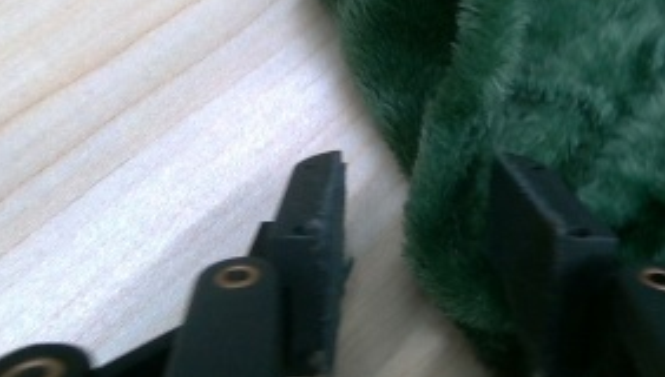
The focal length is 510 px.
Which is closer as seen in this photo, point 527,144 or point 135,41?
point 527,144

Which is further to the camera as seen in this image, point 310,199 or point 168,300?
point 168,300

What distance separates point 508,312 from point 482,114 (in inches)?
1.46

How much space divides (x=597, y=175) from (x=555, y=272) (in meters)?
0.033

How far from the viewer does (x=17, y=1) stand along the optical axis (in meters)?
0.135

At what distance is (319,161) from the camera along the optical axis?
97 mm

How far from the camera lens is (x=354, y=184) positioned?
0.408 feet

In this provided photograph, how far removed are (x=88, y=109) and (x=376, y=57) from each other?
0.071 m

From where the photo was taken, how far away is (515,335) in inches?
4.05

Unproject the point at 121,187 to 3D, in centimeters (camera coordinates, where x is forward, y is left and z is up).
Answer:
(12.2, 4.8, 0.0)

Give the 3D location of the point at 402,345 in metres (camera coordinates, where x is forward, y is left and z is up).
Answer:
(0.114, -0.016, -0.035)

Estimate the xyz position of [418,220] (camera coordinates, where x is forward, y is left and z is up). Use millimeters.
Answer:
(93, -16, -6)

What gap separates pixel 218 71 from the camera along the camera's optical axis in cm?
13.1

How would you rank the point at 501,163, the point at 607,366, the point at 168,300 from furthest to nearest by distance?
the point at 168,300 > the point at 501,163 > the point at 607,366

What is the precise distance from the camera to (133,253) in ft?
0.385

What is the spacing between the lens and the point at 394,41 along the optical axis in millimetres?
121

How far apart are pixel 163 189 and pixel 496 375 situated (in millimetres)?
86

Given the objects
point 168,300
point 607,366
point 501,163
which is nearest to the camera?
point 607,366

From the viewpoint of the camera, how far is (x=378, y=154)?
12.7 centimetres

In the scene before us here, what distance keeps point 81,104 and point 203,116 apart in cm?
2.9

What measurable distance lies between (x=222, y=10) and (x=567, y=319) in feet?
0.369

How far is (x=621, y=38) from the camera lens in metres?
0.120
